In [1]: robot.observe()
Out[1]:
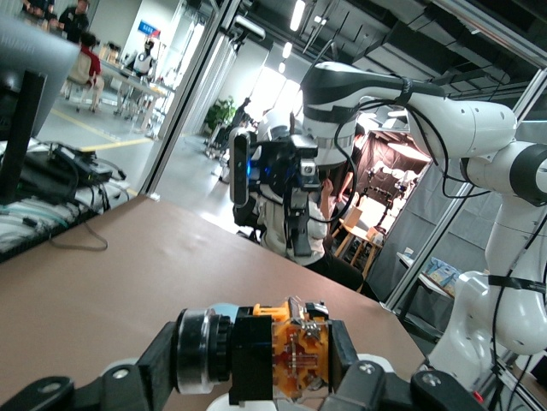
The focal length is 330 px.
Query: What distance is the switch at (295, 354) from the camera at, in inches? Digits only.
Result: 5.4
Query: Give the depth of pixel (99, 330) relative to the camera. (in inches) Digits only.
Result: 24.1
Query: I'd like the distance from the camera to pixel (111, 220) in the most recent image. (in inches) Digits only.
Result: 40.4
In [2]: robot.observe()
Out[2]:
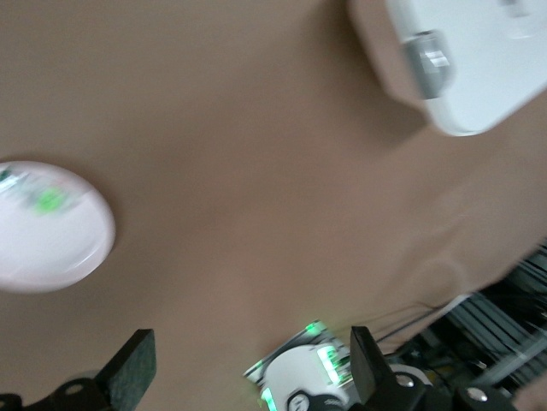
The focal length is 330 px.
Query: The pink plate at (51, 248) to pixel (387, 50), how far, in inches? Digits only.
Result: 20.5
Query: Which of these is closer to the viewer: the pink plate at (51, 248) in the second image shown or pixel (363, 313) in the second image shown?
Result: pink plate at (51, 248) in the second image shown
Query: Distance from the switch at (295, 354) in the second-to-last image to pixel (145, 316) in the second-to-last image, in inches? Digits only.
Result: 26.0
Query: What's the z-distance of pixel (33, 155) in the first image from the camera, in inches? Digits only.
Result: 42.3
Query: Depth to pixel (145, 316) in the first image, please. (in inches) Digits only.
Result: 27.8
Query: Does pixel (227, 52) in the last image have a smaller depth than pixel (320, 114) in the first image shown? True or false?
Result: true
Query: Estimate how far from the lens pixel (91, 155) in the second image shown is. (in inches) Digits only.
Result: 17.0
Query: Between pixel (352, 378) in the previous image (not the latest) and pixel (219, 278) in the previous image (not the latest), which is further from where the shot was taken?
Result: pixel (219, 278) in the previous image (not the latest)
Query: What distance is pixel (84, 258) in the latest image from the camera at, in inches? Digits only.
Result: 19.1
